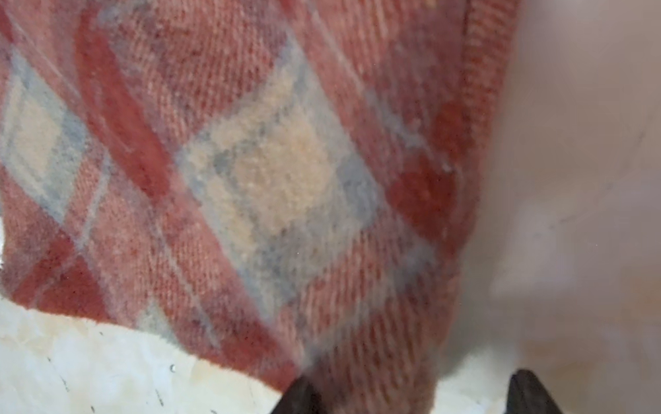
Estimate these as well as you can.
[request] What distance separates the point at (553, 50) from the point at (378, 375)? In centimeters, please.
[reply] 7.0 cm.
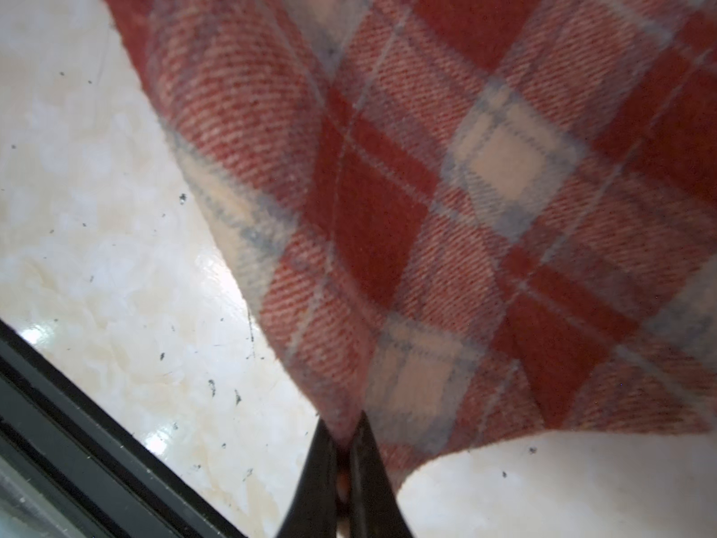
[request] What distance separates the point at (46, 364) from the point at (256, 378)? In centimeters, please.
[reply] 12.9 cm.
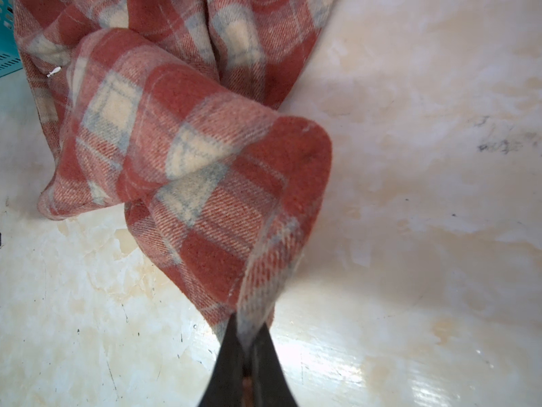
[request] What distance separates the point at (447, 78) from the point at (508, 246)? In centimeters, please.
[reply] 10.0 cm.
